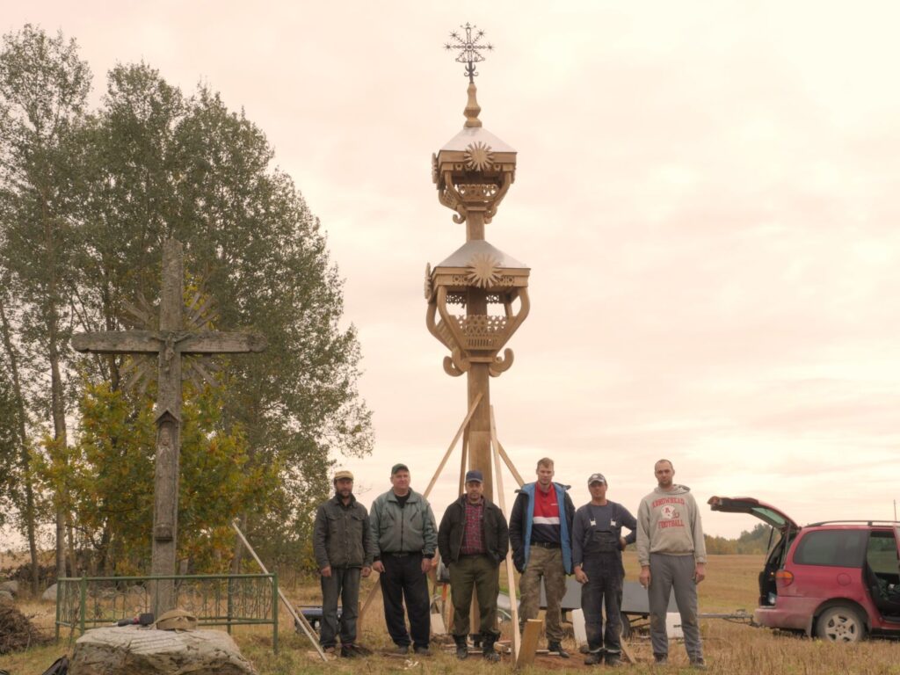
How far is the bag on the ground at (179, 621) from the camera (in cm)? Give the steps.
Edges: (155, 621), (197, 621)
Actual size ≈ 35.2 cm
Size in pixels = 197 - 155 = 42 px
Focal length ≈ 1100 px
Distance = focal length · actual size / size in pixels = 1100 · 35.2 / 42 = 921.9 cm
